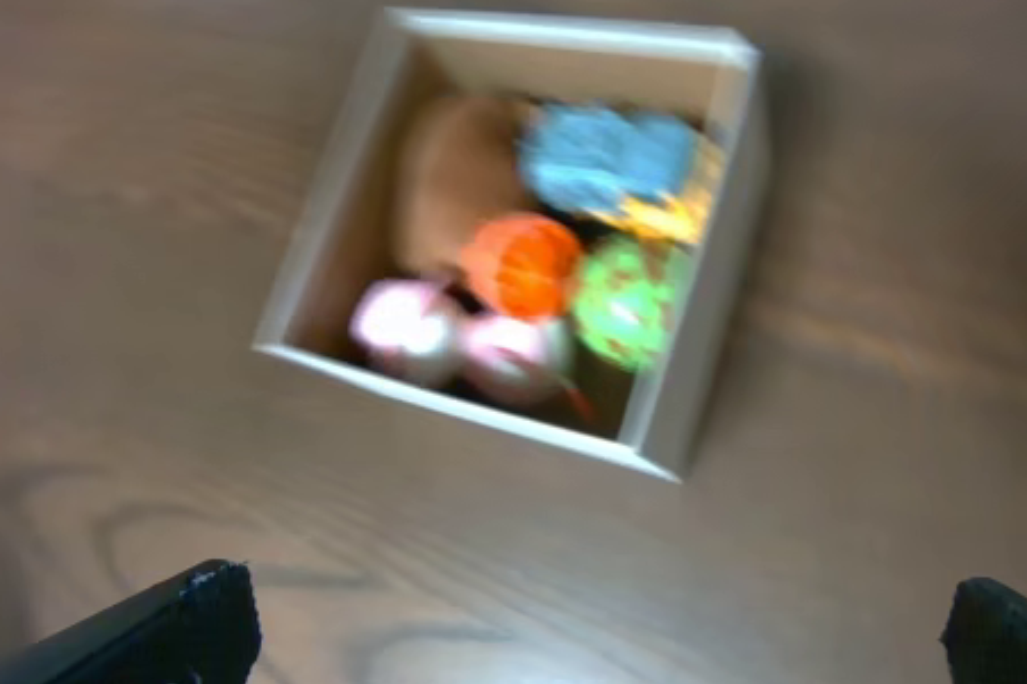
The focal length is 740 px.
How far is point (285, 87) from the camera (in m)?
0.529
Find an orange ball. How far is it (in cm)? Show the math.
Position in the image: (523, 251)
Edges: (469, 247), (573, 281)
Apparent size = sqrt((573 - 469)**2 + (281 - 247)**2) = 109 px
Physical size ~ 5.2 cm
Distance from the camera = focal length * physical size / apparent size = 740 * 5.2 / 109 = 35.3 cm
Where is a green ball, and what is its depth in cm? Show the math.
Position in the image: (625, 307)
Edges: (614, 361), (641, 244)
Apparent size = sqrt((641 - 614)**2 + (361 - 244)**2) = 120 px
Physical size ~ 5.7 cm
Distance from the camera = focal length * physical size / apparent size = 740 * 5.7 / 120 = 35.1 cm
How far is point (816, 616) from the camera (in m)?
0.342
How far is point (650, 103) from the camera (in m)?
0.366
